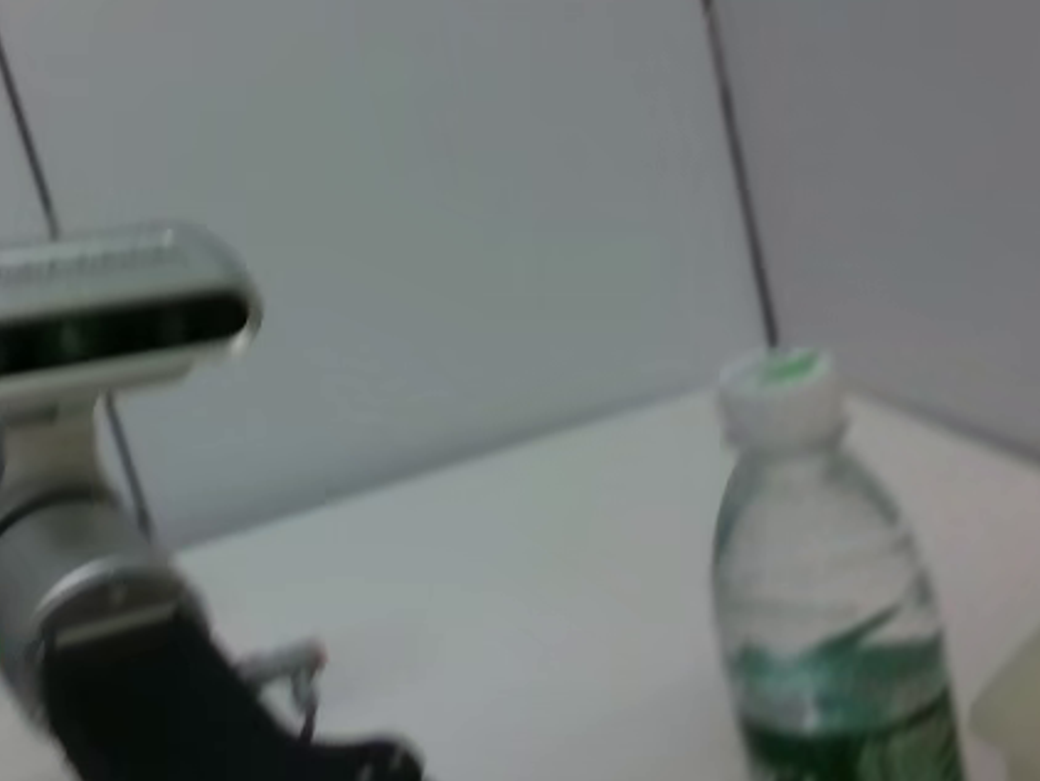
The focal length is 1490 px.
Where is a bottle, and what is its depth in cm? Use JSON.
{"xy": [829, 688], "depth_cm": 39.7}
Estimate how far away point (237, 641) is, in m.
0.715
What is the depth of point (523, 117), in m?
0.874
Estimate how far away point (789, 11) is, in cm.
80.8
